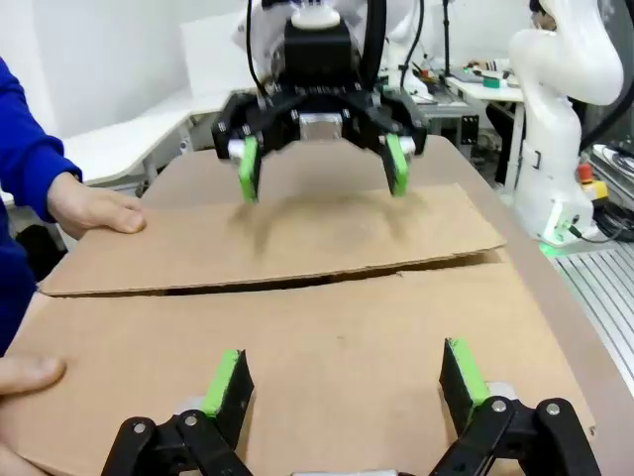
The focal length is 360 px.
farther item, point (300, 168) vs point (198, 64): point (198, 64)
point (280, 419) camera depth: 0.143m
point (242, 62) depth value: 1.688m
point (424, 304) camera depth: 0.192m
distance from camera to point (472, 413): 0.098m
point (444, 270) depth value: 0.217m
